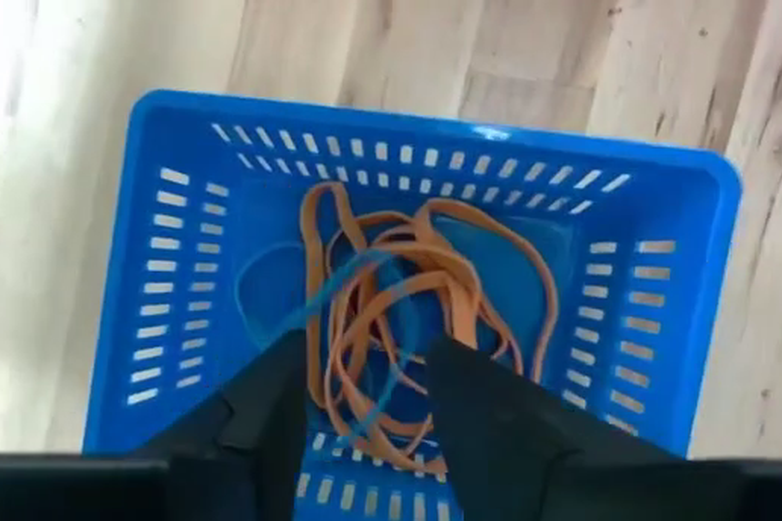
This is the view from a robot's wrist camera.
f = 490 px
how far do my fingers have to go to hit the blue basket at column 619, row 205, each way
(in centimeters) Round it. Answer in JSON. Count left and down and forward as positive.
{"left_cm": -7, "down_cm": -3, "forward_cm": 4}
